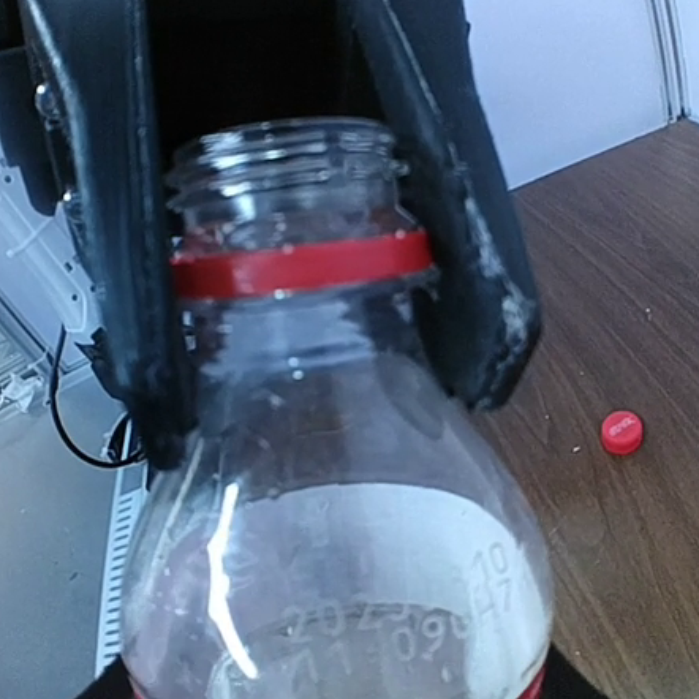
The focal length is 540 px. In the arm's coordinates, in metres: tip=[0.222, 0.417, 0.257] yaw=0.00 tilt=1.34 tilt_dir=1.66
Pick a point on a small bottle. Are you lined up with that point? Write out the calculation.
Small bottle: pixel (337, 571)
Where the gripper would land if lowered straight down: (337, 619)
Gap right in the picture: about 0.017 m
Gap up in the picture: about -0.011 m (measured in the arm's xy plane; from this camera angle, the point appears above the landing spot)
Picture right, in the arm's axes = (cos(yaw), sin(yaw)) = (cos(0.00), sin(0.00)) = (1.000, 0.000)
Picture up, in the arm's axes = (-sin(yaw), cos(yaw)) = (0.000, 1.000)
Move = gap right * picture right + gap up * picture up = 0.017 * (1.000, 0.000) + (-0.011) * (0.000, 1.000) = (0.017, -0.011) m
New position = tip + move = (0.222, 0.417) + (0.017, -0.011) = (0.239, 0.406) m
Distance to move = sqrt(0.017^2 + (-0.011)^2) = 0.02025 m
Lined up (within 0.02 m)? 0.02025 >= 0.02, so no
